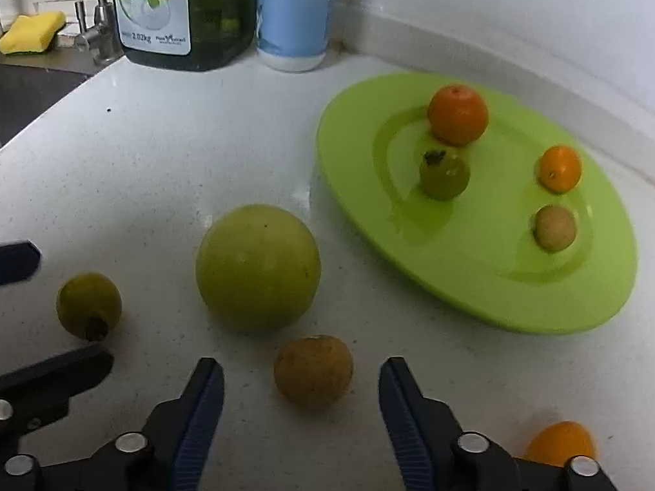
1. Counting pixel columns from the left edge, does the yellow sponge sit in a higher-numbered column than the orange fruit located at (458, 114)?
no
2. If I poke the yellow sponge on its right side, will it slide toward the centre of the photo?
no
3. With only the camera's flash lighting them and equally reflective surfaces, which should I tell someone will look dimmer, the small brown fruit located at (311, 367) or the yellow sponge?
the yellow sponge
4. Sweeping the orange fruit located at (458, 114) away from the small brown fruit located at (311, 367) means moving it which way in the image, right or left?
right
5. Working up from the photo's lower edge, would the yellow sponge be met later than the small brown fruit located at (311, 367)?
yes
